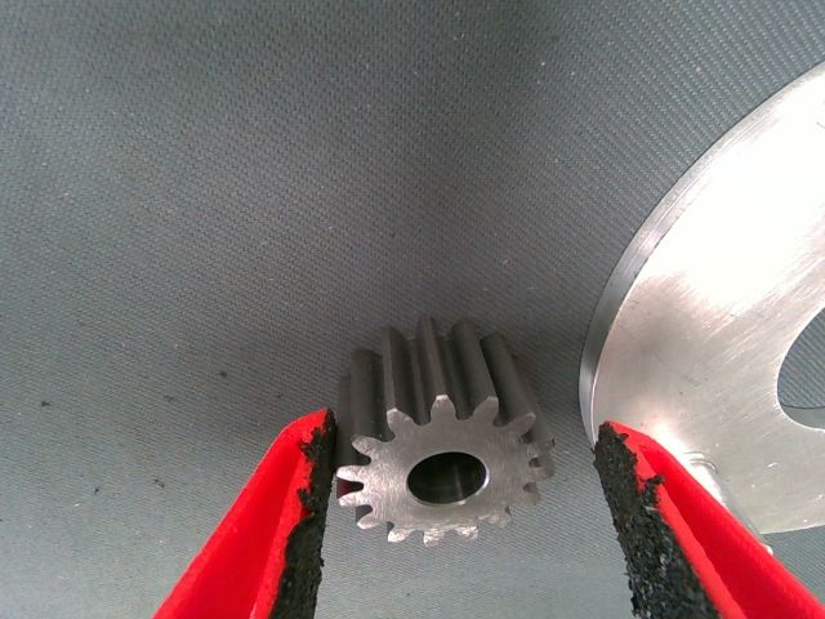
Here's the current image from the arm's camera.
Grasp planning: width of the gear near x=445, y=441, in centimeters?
3.9 cm
